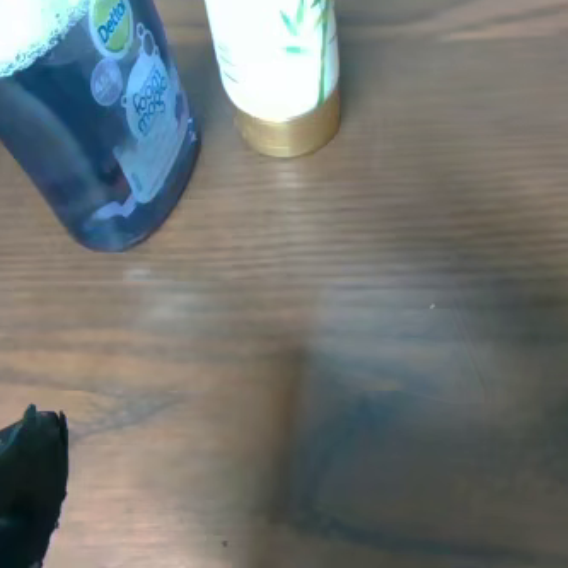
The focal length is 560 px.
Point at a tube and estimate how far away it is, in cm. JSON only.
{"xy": [277, 40], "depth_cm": 19.3}
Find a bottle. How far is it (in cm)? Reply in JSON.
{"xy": [75, 99], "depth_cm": 16.7}
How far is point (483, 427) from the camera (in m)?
0.181
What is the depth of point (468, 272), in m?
0.210
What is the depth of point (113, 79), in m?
0.176
